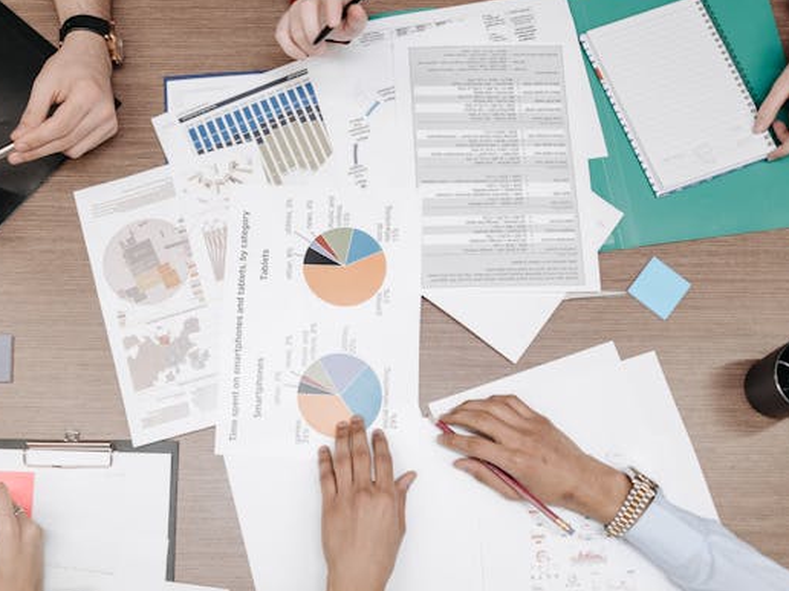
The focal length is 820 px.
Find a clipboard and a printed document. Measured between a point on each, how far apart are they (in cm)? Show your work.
Clipboard: at (77, 461), depth ≈ 82.9 cm
Printed document: at (158, 298), depth ≈ 85.5 cm
Offset across the image ≈ 18.4 cm
Depth offset = 85.5 - 82.9 = 2.6 cm
Straight-line distance = √(offset across the image² + depth offset²) = √(18.4² + 2.6²) = 18.6 cm
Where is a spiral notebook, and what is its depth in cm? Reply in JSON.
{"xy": [678, 93], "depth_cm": 89.3}
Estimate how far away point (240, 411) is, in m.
0.834
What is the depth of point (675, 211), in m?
0.872
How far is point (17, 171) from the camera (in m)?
0.874
